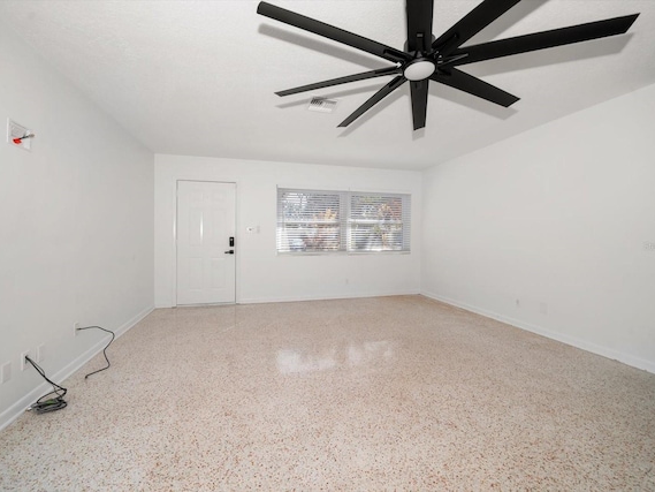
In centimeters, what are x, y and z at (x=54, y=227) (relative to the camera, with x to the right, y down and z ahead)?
(-213, -14, 209)

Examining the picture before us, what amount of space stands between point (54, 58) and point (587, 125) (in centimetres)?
480

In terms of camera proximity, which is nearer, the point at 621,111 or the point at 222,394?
the point at 222,394

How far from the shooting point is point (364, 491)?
4.18 ft

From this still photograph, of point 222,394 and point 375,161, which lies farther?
point 375,161

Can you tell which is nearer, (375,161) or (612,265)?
(612,265)

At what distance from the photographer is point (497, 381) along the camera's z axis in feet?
7.45

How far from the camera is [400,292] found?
5558 millimetres

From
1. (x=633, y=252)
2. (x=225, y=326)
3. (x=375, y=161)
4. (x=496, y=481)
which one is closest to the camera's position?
(x=496, y=481)

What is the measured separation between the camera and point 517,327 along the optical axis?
3627mm

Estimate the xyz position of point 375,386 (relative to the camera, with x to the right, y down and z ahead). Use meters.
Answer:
(0.37, 1.10, 2.17)

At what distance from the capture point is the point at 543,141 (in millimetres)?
3347

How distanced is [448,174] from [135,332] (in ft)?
17.3

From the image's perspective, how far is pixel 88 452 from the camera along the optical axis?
1.45 metres

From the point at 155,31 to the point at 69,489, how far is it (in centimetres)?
255

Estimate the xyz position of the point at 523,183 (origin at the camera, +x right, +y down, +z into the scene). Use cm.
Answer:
(248, -79, 361)

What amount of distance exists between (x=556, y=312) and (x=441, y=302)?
1.87m

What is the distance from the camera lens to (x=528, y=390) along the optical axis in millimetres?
2155

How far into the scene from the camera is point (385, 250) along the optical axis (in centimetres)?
549

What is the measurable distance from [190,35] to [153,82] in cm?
79

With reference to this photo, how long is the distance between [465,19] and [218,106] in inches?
92.5

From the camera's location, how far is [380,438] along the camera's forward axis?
1617 millimetres

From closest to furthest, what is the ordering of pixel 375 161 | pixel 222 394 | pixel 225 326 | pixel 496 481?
pixel 496 481 → pixel 222 394 → pixel 225 326 → pixel 375 161
